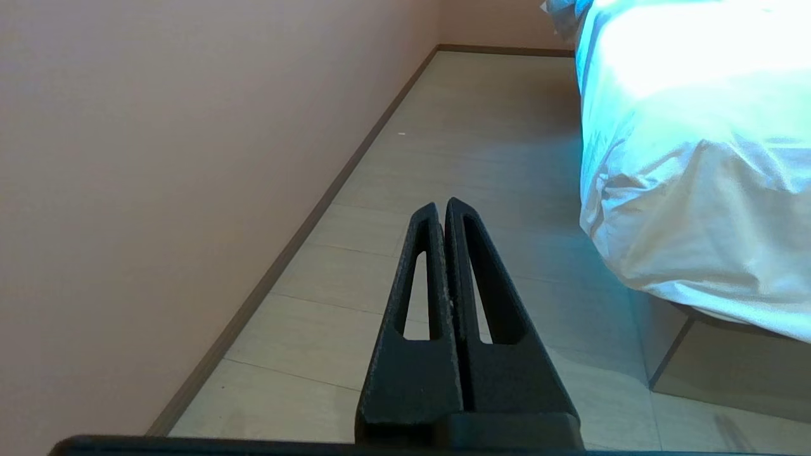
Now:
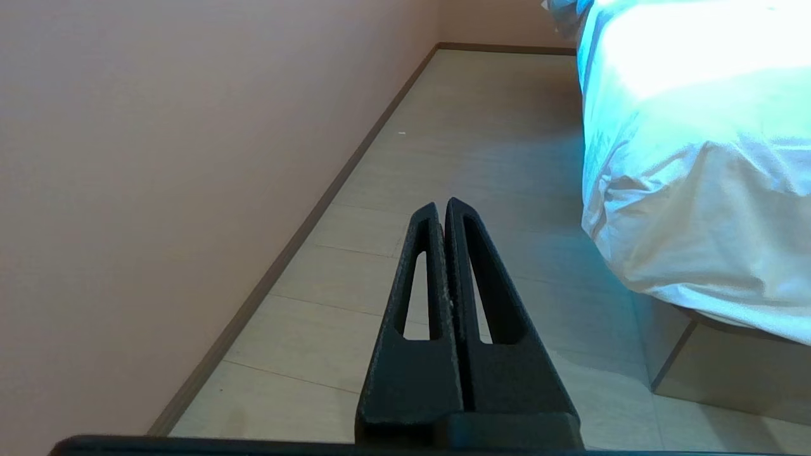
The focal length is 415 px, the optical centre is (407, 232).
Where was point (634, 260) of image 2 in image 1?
[631, 258]
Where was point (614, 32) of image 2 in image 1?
[612, 32]
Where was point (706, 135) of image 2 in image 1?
[702, 134]
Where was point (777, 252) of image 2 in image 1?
[771, 249]
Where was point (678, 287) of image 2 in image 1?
[674, 284]
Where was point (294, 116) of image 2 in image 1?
[295, 117]
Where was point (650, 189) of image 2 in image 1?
[646, 186]
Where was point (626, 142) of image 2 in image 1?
[623, 140]
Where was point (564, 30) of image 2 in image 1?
[563, 32]
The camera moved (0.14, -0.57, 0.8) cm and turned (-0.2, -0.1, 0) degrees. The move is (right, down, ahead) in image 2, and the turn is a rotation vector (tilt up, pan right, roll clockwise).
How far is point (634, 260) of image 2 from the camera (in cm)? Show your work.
Same point in image 1: (631, 258)
Lens distortion: small
With the camera's turn undone = (631, 258) rotated by (0.2, 0.1, 0) degrees = (632, 257)
Parallax in y = 257 − 260 = -3 px, too small to triangulate
Depth by eye ≈ 59.4 cm
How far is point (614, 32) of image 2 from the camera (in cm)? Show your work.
Same point in image 1: (612, 32)
Lens distortion: small
With the camera's turn undone = (612, 32) rotated by (0.2, 0.1, 0) degrees = (613, 30)
Parallax in y = 30 − 32 = -2 px, too small to triangulate
Depth by eye ≈ 83.6 cm
